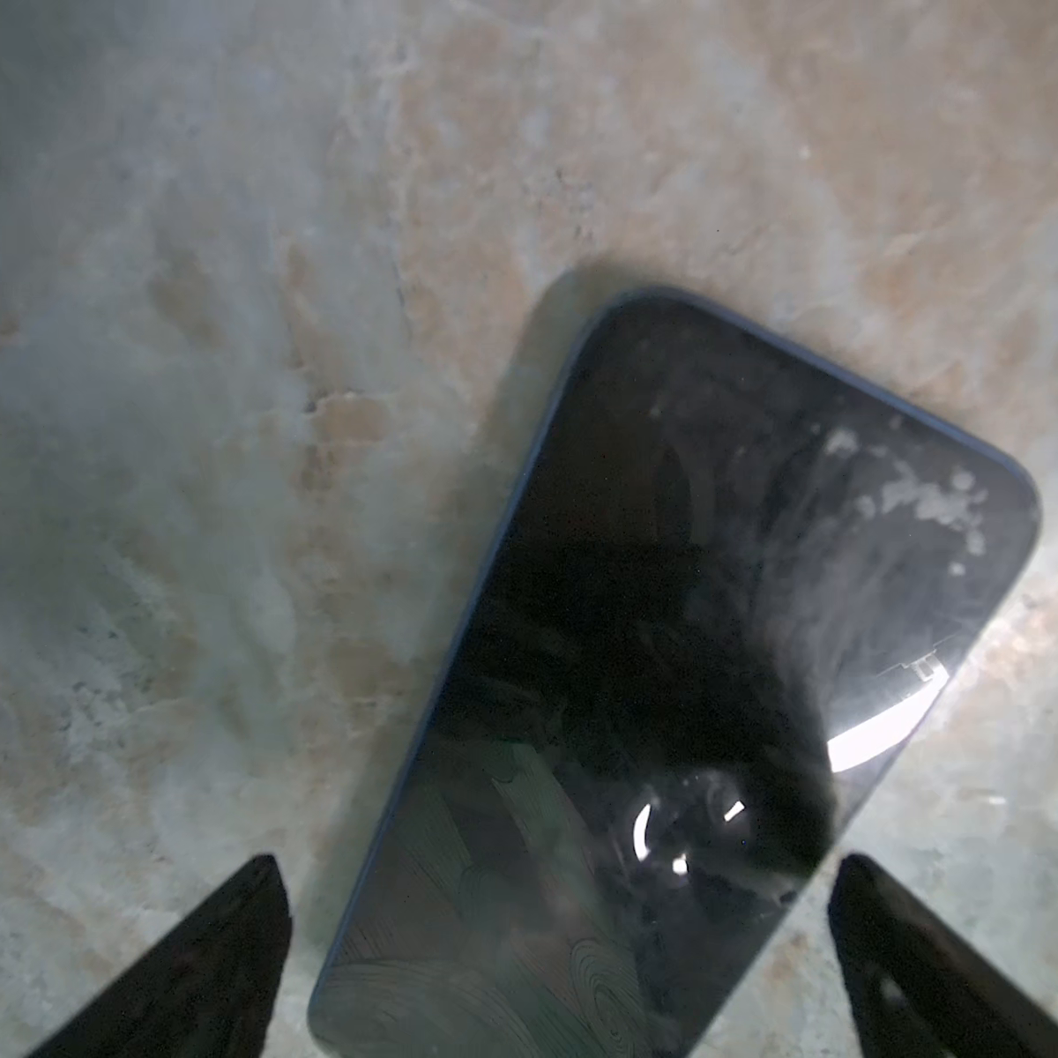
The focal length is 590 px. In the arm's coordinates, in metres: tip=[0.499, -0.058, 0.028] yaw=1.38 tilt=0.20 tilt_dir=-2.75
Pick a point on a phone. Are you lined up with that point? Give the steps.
Phone: pixel (763, 545)
Going straight down, the gripper lands at: (553, 842)
Gap right in the image ≈ 0.031 m
Gap up in the image ≈ 0.051 m
Image right, in the arm's axes = (cos(yaw), sin(yaw)) = (cos(1.38), sin(1.38)) = (0.190, 0.982)
Image up, in the arm's axes = (-sin(yaw), cos(yaw)) = (-0.982, 0.190)
Move = gap right × image right + gap up × image up = 0.031 × (0.190, 0.982) + 0.051 × (-0.982, 0.190) = (-0.044, 0.040) m
New position = tip + move = (0.499, -0.058) + (-0.044, 0.040) = (0.455, -0.018) m
Length of the move = √((-0.044)² + 0.040²) = 0.059 m
Lined up (within 0.02 m)? 0.059 ≥ 0.02, so no
